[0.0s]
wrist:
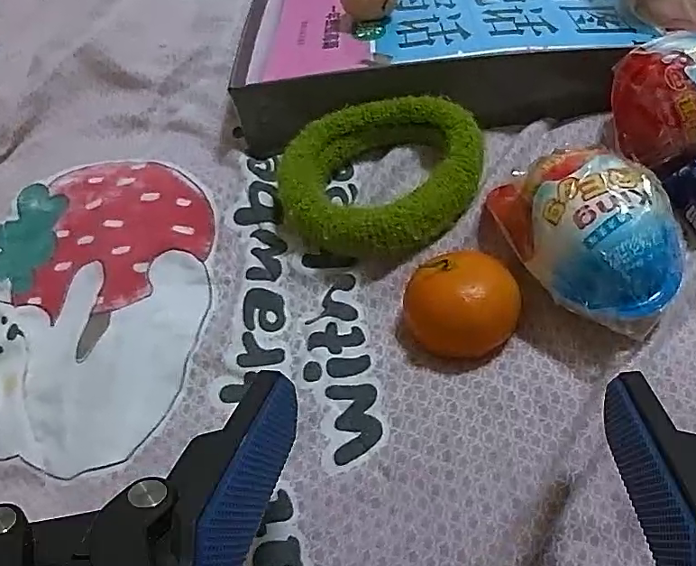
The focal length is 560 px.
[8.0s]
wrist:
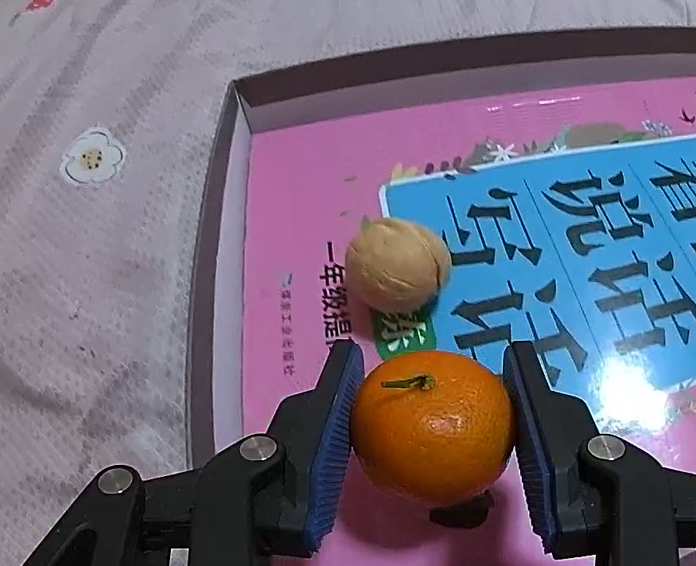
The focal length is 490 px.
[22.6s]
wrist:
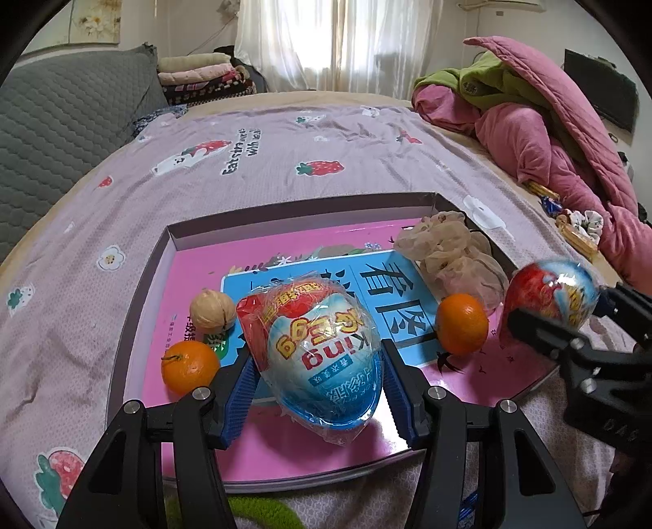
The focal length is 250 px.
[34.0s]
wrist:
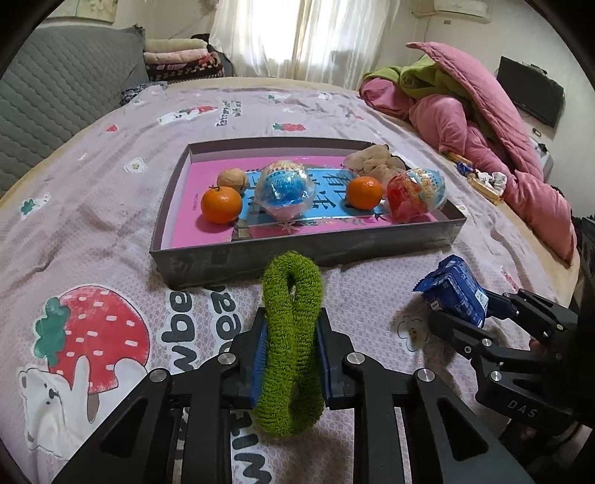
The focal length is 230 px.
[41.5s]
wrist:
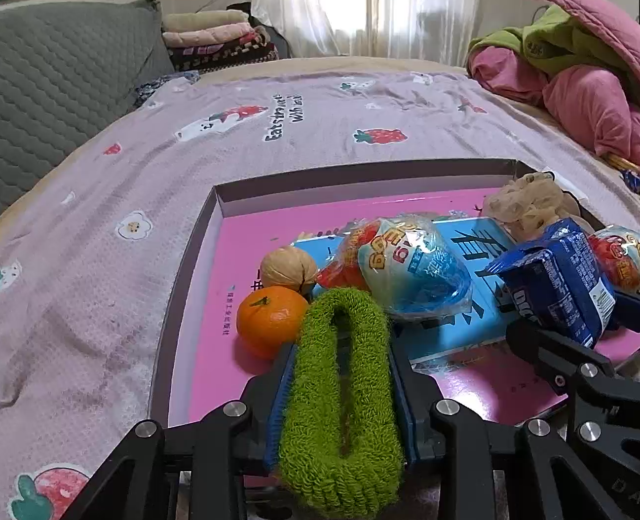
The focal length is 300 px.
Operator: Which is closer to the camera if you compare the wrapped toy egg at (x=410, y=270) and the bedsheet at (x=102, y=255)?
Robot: wrapped toy egg
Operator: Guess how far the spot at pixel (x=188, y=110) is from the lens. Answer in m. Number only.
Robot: 0.547
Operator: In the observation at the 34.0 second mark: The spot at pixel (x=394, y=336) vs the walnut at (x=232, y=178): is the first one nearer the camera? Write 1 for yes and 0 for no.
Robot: 1
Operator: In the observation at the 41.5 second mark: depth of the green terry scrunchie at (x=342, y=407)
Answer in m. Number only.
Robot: 0.086
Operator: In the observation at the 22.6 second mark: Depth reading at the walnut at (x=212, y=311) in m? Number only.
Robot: 0.150
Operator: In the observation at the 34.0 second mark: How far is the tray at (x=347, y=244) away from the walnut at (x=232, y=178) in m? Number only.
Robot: 0.131
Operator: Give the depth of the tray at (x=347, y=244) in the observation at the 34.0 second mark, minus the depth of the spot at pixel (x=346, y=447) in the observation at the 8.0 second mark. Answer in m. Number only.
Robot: 0.070
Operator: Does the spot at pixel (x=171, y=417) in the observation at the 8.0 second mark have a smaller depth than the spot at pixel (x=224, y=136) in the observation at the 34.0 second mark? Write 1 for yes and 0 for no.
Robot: 1
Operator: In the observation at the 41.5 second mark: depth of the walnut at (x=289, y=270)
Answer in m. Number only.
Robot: 0.162
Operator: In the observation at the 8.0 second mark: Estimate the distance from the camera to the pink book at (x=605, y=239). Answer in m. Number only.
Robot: 0.166
